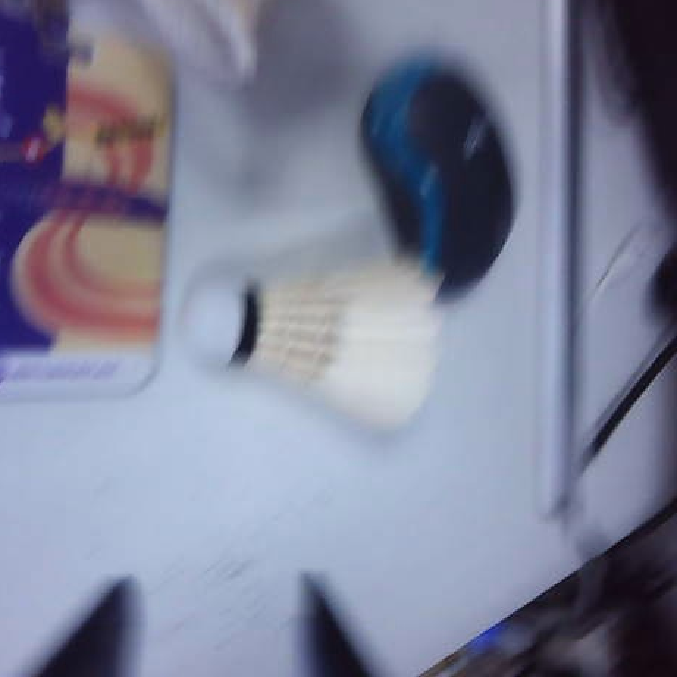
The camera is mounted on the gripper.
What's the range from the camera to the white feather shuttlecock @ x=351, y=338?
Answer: 0.275 m
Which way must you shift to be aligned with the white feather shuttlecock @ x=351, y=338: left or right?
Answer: right
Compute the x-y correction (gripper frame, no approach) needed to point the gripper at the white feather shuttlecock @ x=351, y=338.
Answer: right: 0.032 m / down: 0.067 m
